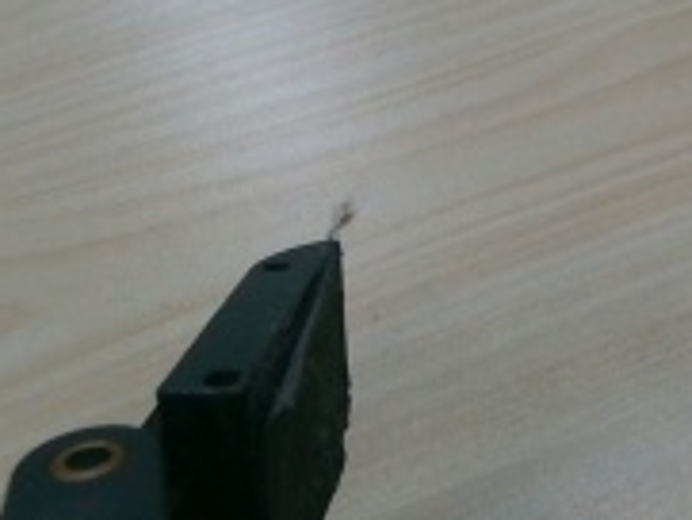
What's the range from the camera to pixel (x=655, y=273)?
153 millimetres.
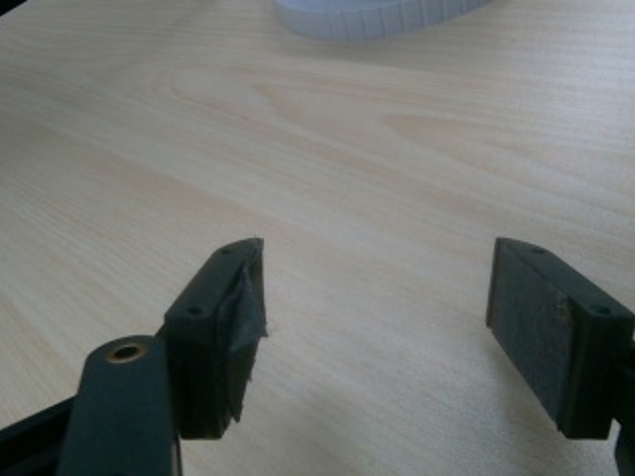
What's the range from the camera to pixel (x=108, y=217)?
230 millimetres.
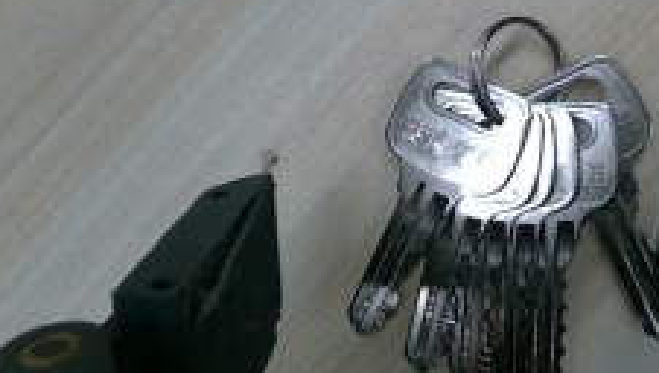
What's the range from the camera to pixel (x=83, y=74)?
133 millimetres.
